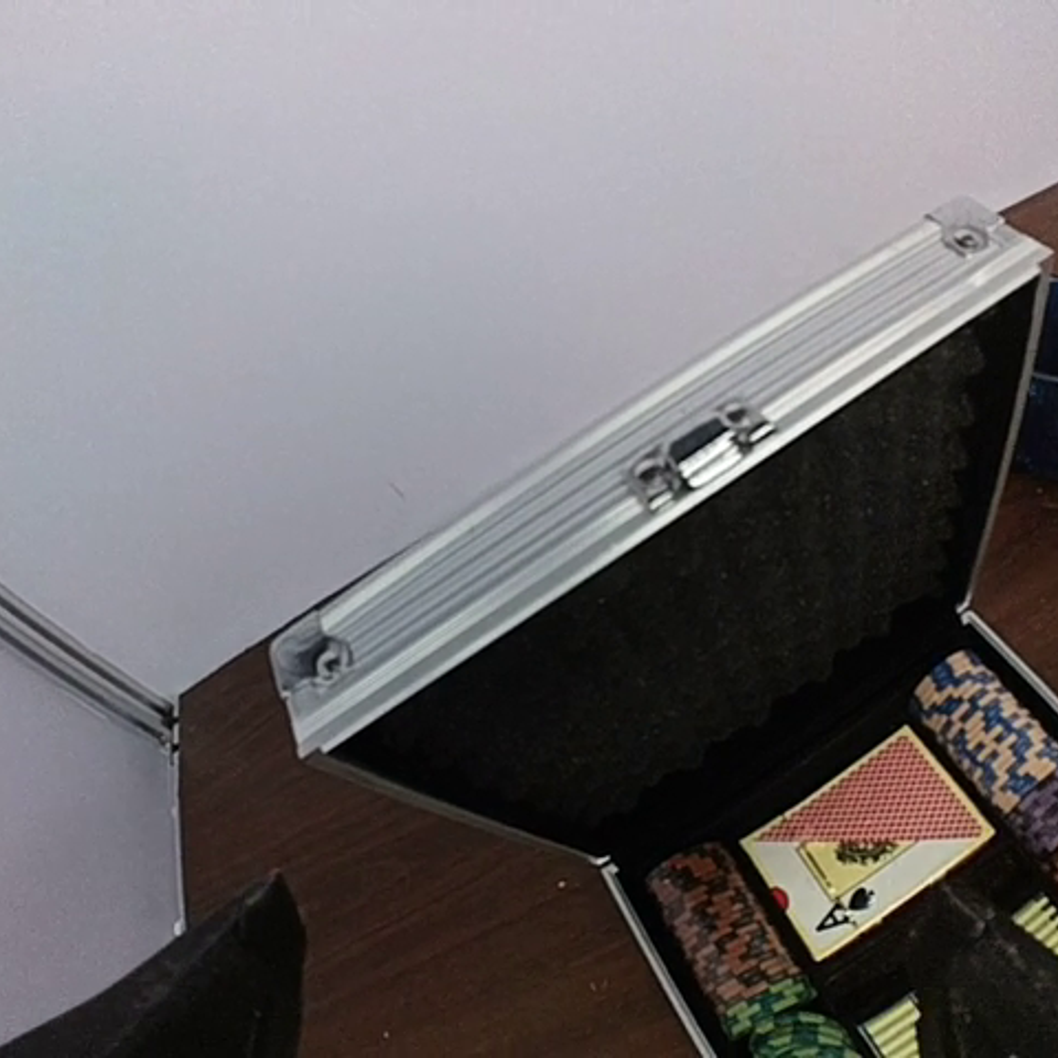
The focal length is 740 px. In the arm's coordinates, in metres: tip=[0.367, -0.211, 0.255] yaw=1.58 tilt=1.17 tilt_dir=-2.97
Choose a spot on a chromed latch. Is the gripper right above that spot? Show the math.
Chromed latch: at (699, 457)
Going straight down, the gripper lands at: (801, 1022)
Offset right in the image ≈ 0.021 m, after correcting for the viewing angle (in raw pixels, the point is left of the landing spot)
Offset up in the image ≈ 0.083 m
Image right, in the arm's axes = (cos(yaw), sin(yaw)) = (cos(1.58), sin(1.58)) = (-0.009, 1.000)
Image up, in the arm's axes = (-sin(yaw), cos(yaw)) = (-1.000, -0.009)
Move = offset right × image right + offset up × image up = 0.021 × (-0.009, 1.000) + 0.083 × (-1.000, -0.009) = (-0.083, 0.020) m
Target = tip + move = (0.367, -0.211) + (-0.083, 0.020) = (0.284, -0.191) m
Length of the move = √((-0.083)² + 0.020²) = 0.085 m
Lined up (within 0.02 m)? 0.085 ≥ 0.02, so no
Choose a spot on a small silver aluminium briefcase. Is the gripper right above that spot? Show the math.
Small silver aluminium briefcase: at (699, 607)
Going straight down, the gripper lands at: (801, 1022)
Offset right in the image ≈ 0.002 m
Offset up in the image ≈ 0.104 m
Image right, in the arm's axes = (cos(yaw), sin(yaw)) = (cos(1.58), sin(1.58)) = (-0.009, 1.000)
Image up, in the arm's axes = (-sin(yaw), cos(yaw)) = (-1.000, -0.009)
Move = offset right × image right + offset up × image up = 0.002 × (-0.009, 1.000) + 0.104 × (-1.000, -0.009) = (-0.104, 0.001) m
Target = tip + move = (0.367, -0.211) + (-0.104, 0.001) = (0.263, -0.210) m
Length of the move = √((-0.104)² + 0.001²) = 0.104 m
Lined up (within 0.02 m)? 0.104 ≥ 0.02, so no
